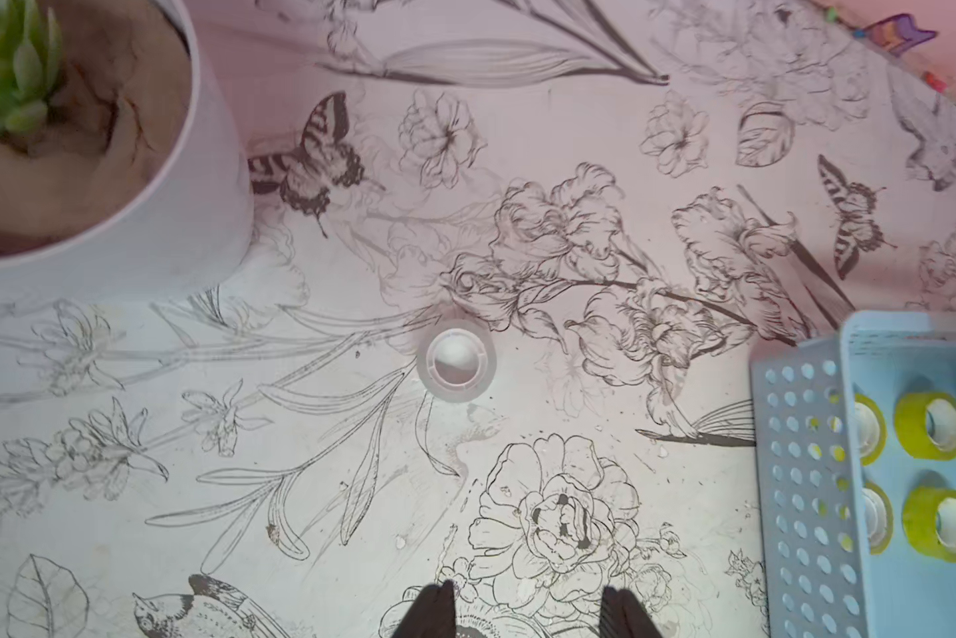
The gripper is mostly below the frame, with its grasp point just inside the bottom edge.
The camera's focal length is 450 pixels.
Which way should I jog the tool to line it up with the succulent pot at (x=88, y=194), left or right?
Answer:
left
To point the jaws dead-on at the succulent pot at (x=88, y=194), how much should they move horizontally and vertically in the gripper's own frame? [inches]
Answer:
left 6.5 inches / up 2.5 inches
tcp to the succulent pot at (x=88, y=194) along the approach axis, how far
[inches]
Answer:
4.4 inches
